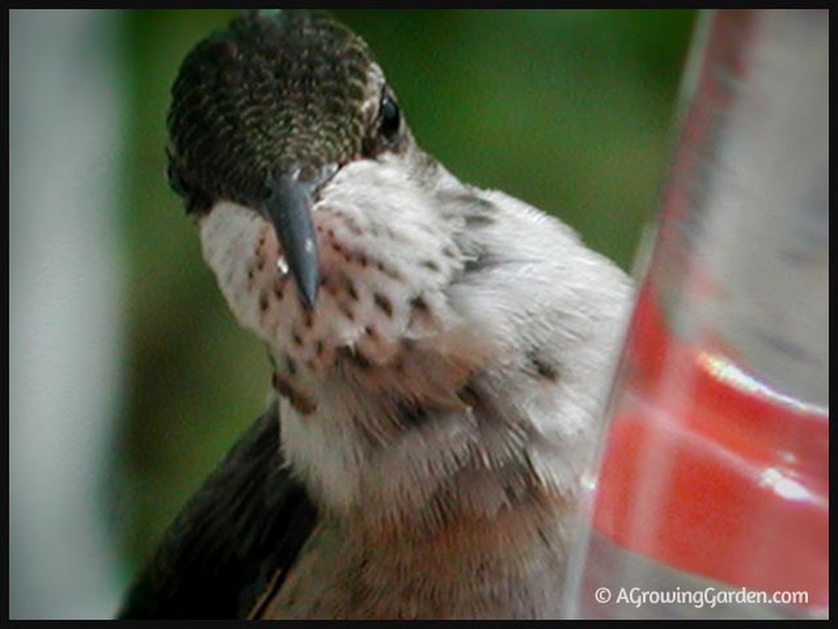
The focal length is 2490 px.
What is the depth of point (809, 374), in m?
0.15
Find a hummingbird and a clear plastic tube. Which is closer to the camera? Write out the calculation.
Hummingbird: at (376, 351), depth ≈ 19.7 cm
Clear plastic tube: at (724, 350), depth ≈ 14.9 cm
Depths: 14.9 < 19.7
Answer: clear plastic tube
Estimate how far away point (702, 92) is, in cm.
14.9
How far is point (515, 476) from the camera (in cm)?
20.0
